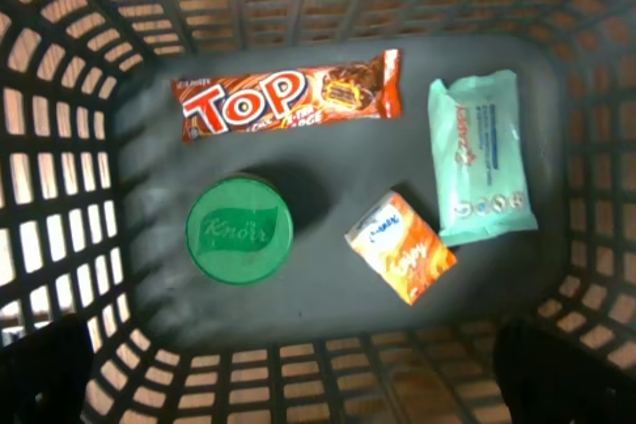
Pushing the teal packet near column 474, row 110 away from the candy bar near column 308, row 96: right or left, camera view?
Right.
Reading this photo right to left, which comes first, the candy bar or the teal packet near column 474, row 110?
The teal packet.
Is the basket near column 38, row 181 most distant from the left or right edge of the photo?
Right.
